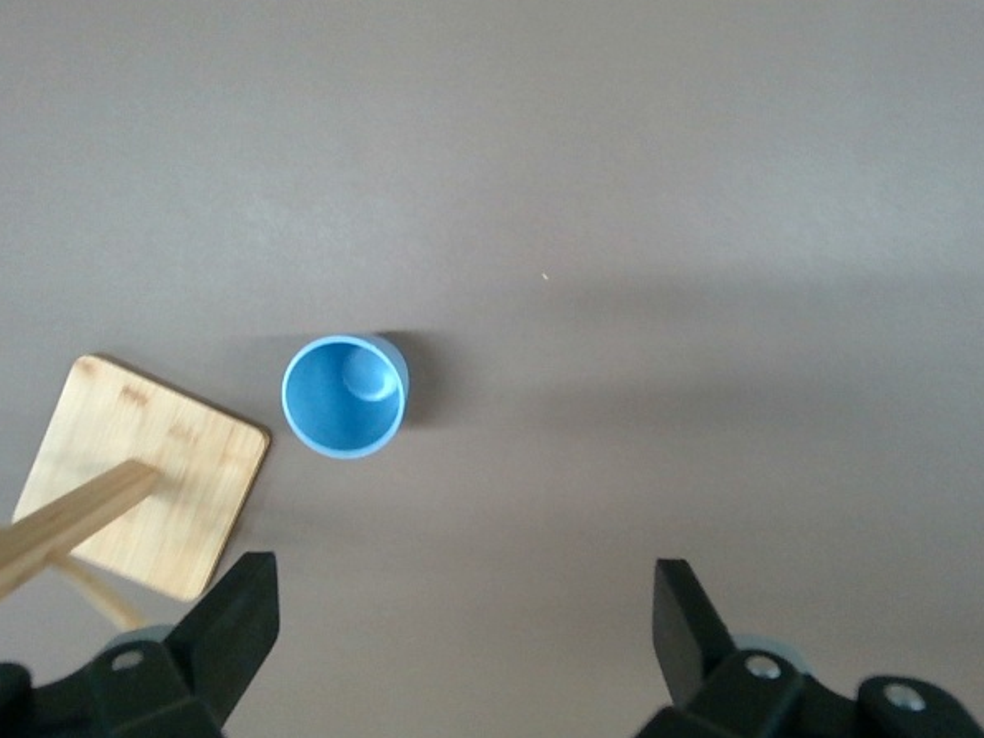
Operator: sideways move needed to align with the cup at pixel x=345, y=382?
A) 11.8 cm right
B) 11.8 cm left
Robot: B
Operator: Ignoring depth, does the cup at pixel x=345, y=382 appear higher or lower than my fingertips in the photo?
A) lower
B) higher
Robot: B
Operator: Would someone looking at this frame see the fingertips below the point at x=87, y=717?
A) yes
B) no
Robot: B
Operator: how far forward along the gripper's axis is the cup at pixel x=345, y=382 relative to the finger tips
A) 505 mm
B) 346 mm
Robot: B
